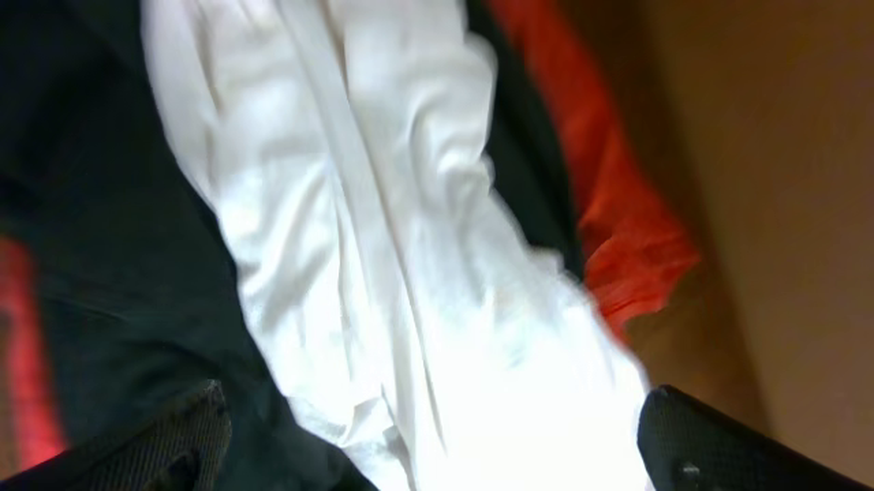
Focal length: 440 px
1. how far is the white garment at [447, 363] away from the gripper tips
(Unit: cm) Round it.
9 centimeters
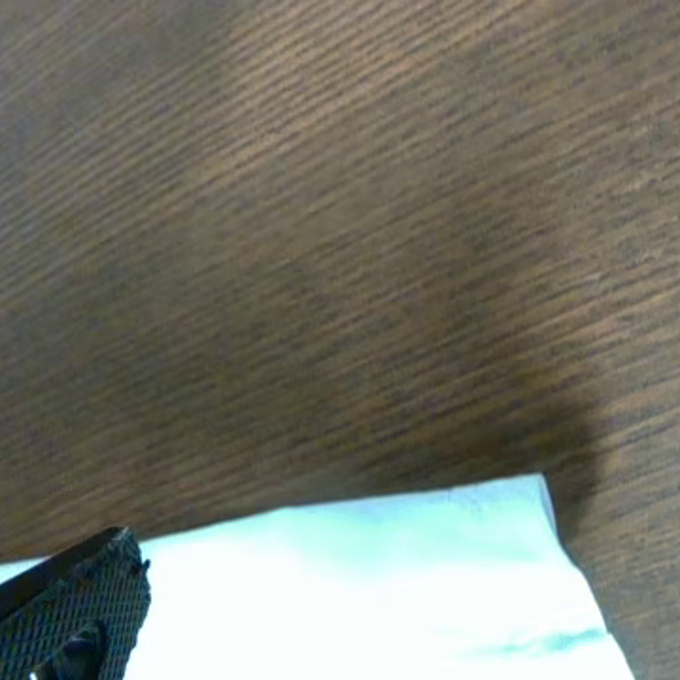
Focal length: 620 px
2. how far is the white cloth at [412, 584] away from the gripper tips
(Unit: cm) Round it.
5 centimeters
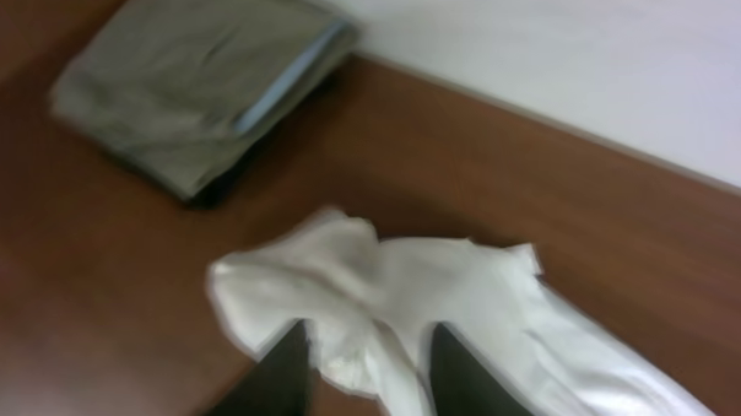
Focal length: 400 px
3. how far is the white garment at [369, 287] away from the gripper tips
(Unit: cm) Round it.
25 centimeters
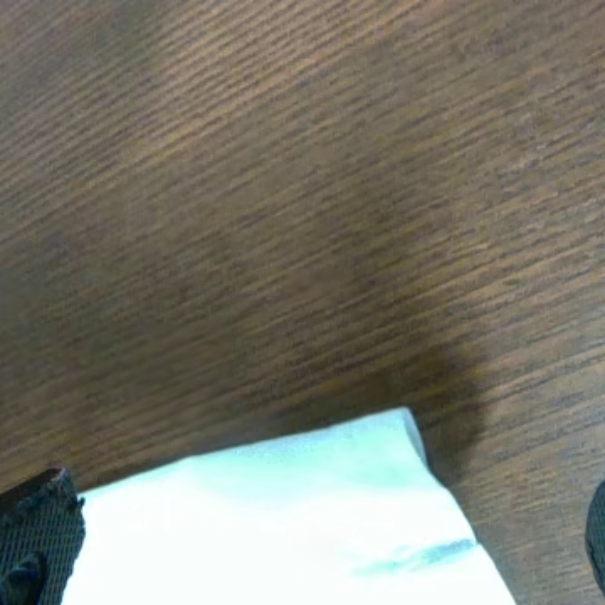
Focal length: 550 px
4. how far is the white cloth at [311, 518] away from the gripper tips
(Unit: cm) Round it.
5 centimeters
